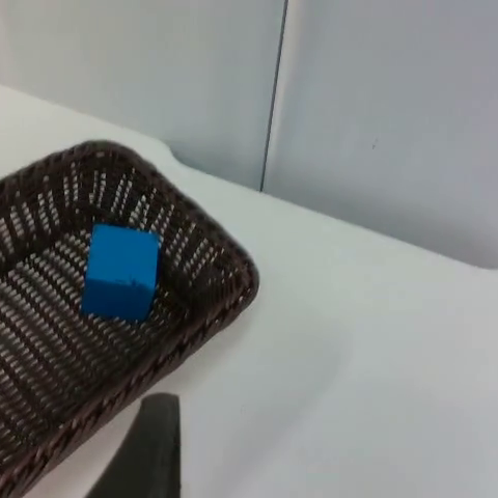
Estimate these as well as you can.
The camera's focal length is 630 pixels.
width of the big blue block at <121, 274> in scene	0.059 metres
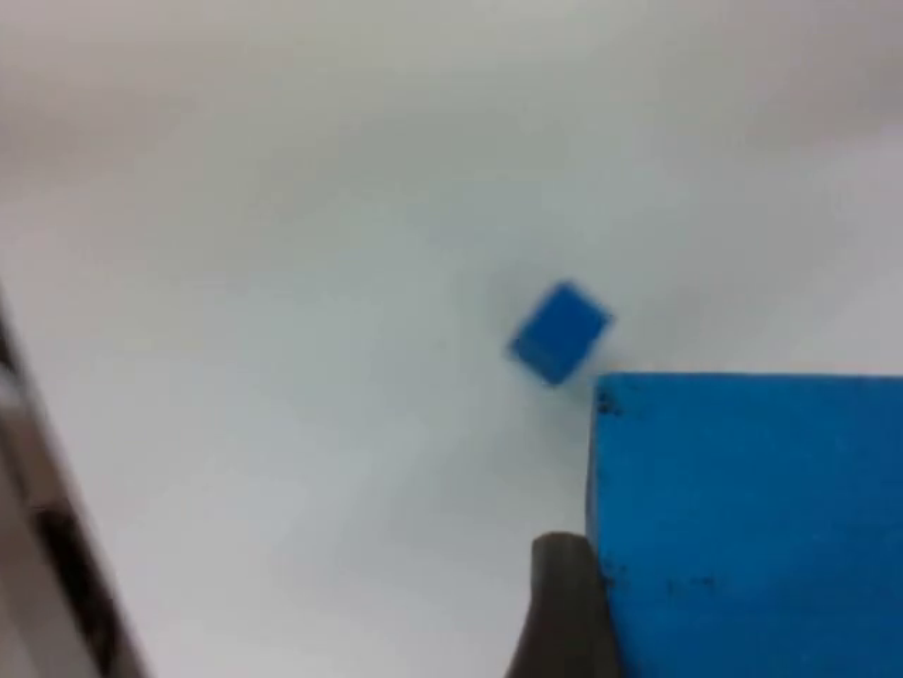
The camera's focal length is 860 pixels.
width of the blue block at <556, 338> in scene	0.036 metres
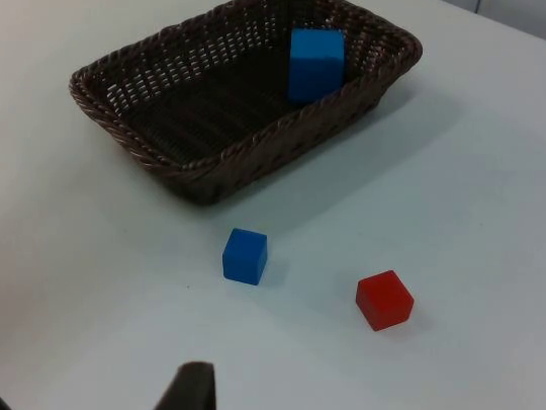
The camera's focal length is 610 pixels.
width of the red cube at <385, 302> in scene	0.035 metres
